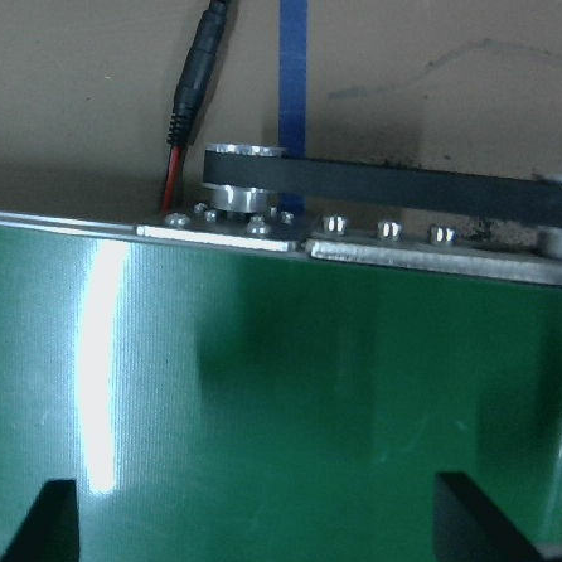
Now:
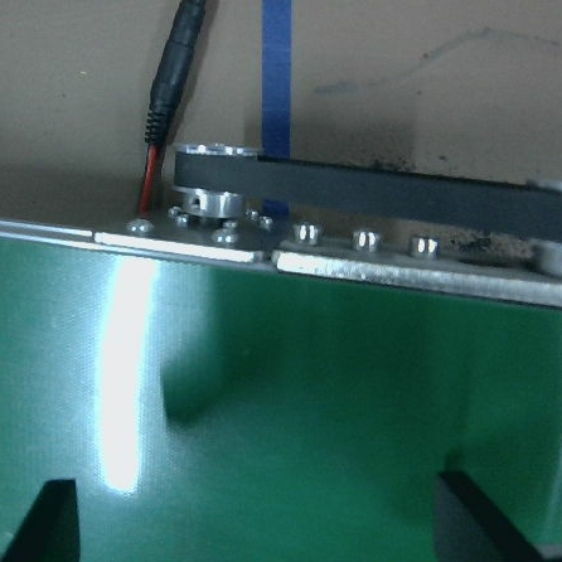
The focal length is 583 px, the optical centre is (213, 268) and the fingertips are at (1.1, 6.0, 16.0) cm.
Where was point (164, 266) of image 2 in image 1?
[200, 256]
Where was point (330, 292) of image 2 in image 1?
[357, 277]
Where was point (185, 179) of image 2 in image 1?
[215, 176]
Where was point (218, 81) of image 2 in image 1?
[237, 86]
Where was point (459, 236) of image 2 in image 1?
[464, 227]
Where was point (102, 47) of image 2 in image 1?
[126, 53]
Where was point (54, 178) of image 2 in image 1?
[76, 177]
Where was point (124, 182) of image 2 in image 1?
[145, 180]
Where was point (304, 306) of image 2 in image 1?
[331, 290]
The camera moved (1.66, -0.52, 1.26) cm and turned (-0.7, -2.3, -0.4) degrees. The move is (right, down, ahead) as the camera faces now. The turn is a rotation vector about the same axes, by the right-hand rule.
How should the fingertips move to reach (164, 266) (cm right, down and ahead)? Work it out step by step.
Same point in image 1: (200, 256)
Lens distortion: small
Corrected for the turn = (200, 256) rotated by (0.7, 2.3, 0.4) degrees = (224, 249)
Disparity in x = 224 − 164 = 60 px
Pixels from centre = 224 − 213 = 11 px
Depth = (focal length × move right − pixels from centre × move ahead) ÷ disparity = (583 × 1.66 − 11 × 1.26) ÷ 60 = (967.78 − 13.86) ÷ 60 = 953.92 ÷ 60 = 15.9 cm
Right of the camera = (x − centre x) × depth ÷ focal length = (164 − 213) × 15.9 ÷ 583 = -1.3 cm
Down from the camera = (y − centre y) × depth ÷ focal length = (266 − 268) × 15.9 ÷ 583 = -0.1 cm
Offset = (right, down, depth) − fingertips = (-1.3, -0.1, 15.9) − (1.1, 6.0, 16.0) = (-2.4, -6.1, -0.1) cm
Between the fingers? no
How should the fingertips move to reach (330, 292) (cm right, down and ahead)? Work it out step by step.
Same point in image 1: (357, 277)
Lens distortion: small
Corrected for the turn = (357, 277) rotated by (0.7, 2.3, 0.4) degrees = (382, 271)
Disparity in x = 382 − 330 = 52 px
Pixels from centre = 382 − 213 = 169 px
Depth = (focal length × move right − pixels from centre × move ahead) ÷ disparity = (583 × 1.66 − 169 × 1.26) ÷ 52 = (967.78 − 212.94) ÷ 52 = 754.84 ÷ 52 = 14.5 cm
Right of the camera = (x − centre x) × depth ÷ focal length = (330 − 213) × 14.5 ÷ 583 = 2.9 cm
Down from the camera = (y − centre y) × depth ÷ focal length = (292 − 268) × 14.5 ÷ 583 = 0.6 cm
Offset = (right, down, depth) − fingertips = (2.9, 0.6, 14.5) − (1.1, 6.0, 16.0) = (1.8, -5.4, -1.5) cm
Between the fingers? no
